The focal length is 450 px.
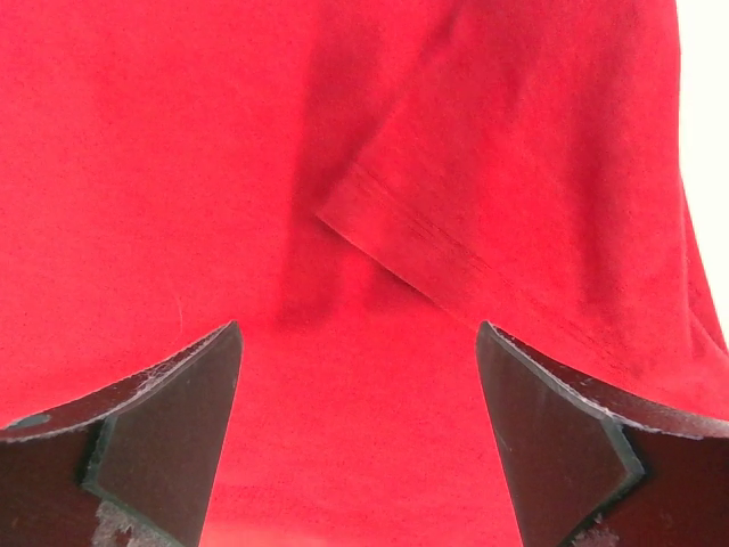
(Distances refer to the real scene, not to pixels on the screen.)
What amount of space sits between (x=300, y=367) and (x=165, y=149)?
10.4 cm

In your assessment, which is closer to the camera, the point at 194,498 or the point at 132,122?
the point at 194,498

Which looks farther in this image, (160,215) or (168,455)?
(160,215)

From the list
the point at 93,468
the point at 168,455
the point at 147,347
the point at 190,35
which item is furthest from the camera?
the point at 147,347

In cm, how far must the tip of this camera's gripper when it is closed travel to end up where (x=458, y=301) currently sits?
6.1

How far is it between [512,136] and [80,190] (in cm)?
16.8

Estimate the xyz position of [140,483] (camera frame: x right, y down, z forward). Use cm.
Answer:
(-4.2, 4.0, 8.3)

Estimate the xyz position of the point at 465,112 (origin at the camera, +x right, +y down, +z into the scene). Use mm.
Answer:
(40, -62, 171)

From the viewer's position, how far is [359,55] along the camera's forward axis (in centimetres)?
16.4

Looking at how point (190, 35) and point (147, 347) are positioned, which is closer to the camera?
point (190, 35)

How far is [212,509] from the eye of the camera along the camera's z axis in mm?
212

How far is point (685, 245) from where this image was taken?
191 millimetres

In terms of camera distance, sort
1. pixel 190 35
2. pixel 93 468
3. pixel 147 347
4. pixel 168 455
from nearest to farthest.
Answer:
pixel 93 468
pixel 168 455
pixel 190 35
pixel 147 347

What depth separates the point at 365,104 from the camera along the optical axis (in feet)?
0.552

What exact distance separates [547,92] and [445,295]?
8.9 cm

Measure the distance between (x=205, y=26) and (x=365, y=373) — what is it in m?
0.150

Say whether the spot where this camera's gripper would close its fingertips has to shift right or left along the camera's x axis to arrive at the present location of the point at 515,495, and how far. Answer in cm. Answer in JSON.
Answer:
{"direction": "right", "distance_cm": 4.2}

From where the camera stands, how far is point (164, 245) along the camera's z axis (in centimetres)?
17.7

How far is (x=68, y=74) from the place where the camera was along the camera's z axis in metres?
0.159

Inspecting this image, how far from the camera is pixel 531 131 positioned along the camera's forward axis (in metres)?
0.174

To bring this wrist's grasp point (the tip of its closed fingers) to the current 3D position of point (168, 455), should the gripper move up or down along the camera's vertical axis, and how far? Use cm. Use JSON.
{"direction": "down", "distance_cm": 1.8}

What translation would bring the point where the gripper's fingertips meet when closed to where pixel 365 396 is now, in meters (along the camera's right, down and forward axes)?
(0.003, 0.034, 0.052)

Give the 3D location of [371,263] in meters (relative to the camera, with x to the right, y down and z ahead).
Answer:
(0.004, -0.004, 0.185)

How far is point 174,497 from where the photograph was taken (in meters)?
0.098

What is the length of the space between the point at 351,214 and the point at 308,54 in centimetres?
6.1

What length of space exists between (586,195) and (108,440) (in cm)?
18.3

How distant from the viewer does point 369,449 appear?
0.686 ft
